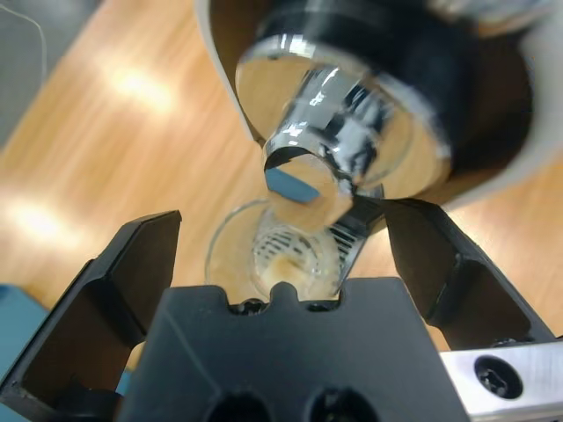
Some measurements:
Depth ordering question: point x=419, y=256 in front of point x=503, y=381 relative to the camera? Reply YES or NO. NO
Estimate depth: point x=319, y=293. It's about 21.3 centimetres away.
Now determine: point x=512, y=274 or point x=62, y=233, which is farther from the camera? I think point x=62, y=233.
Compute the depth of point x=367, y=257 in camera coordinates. It's about 23.6 centimetres away.
